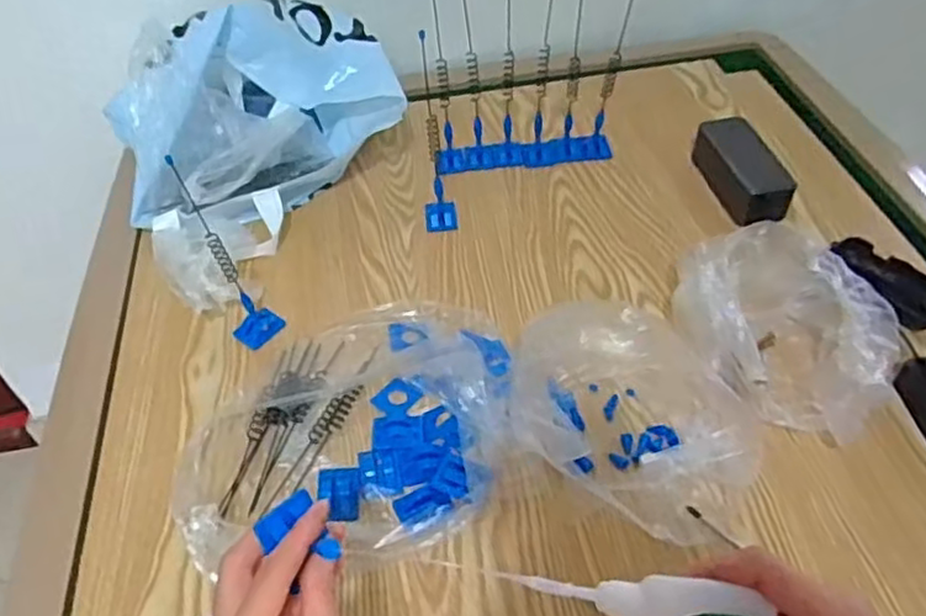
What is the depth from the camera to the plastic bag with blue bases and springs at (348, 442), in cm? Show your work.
Opposite edges: (189, 444), (505, 444)
Real size across the line of sight: about 26.8 cm
Size in pixels = 505 - 189 = 316 px
Focal length: about 750 px
Distance from the camera = focal length * real size / size in pixels = 750 * 26.8 / 316 = 63.6 cm
